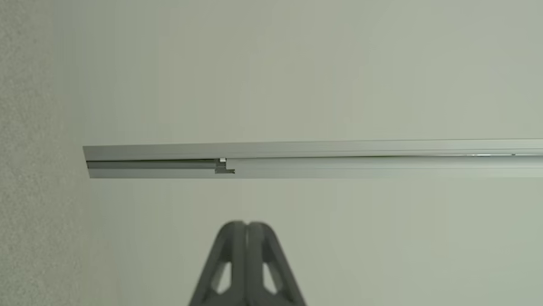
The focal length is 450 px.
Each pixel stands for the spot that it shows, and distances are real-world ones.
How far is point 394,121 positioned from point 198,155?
1.102 feet

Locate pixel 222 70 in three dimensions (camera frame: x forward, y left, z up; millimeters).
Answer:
(715, 77, 129)

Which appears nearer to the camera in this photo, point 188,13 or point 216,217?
point 188,13

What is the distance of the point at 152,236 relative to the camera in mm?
824

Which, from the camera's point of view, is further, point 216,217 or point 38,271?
point 216,217

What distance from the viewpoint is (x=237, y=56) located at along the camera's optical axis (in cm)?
70.9

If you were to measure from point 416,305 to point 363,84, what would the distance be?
0.489 meters

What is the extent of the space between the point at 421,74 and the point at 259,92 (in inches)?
10.12

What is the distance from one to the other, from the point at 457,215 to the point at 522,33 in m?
0.327

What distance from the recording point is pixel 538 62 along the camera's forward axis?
0.729 meters

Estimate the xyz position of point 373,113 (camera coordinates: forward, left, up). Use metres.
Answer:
(0.751, -0.167, 0.063)

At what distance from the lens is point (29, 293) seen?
0.939ft

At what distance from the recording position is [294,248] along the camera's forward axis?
83.6cm

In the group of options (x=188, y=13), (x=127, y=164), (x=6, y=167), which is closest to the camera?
(x=6, y=167)

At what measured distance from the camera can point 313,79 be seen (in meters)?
0.726

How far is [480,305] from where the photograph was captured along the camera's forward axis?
0.923 metres

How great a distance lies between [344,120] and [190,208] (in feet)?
1.030

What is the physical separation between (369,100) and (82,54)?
45.8 cm

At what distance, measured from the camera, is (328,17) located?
693mm

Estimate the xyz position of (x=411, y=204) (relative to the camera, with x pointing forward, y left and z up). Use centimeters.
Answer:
(82.3, -25.7, -9.6)

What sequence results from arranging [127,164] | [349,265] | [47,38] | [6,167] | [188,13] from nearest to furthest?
[6,167], [47,38], [188,13], [127,164], [349,265]

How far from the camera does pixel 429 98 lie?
2.444 feet

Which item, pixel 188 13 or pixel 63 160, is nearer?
pixel 63 160
